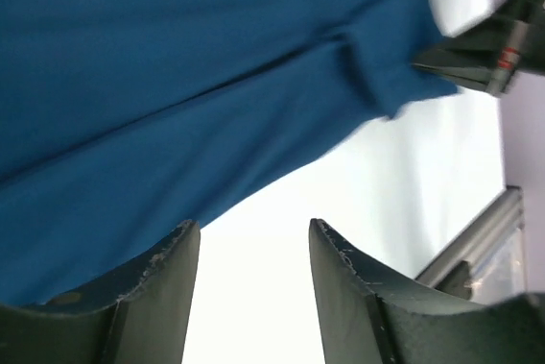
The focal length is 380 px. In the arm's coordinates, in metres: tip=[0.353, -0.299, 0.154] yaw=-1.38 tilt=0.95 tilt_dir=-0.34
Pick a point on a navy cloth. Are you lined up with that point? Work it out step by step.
Navy cloth: pixel (132, 92)
Spot straight below the gripper: (139, 193)
Gap right in the picture ≈ -0.003 m
Gap up in the picture ≈ 0.070 m
Picture right, in the arm's axes = (cos(yaw), sin(yaw)) = (cos(-1.38), sin(-1.38)) = (0.190, -0.982)
Picture up, in the arm's axes = (-sin(yaw), cos(yaw)) = (0.982, 0.190)
Move = gap right × picture right + gap up × picture up = -0.003 × (0.190, -0.982) + 0.070 × (0.982, 0.190) = (0.068, 0.016) m
New position = tip + move = (0.353, -0.299) + (0.068, 0.016) = (0.421, -0.283) m
Distance to move = √(0.068² + 0.016²) = 0.070 m
Lined up (within 0.02 m)? 0.070 ≥ 0.02, so no
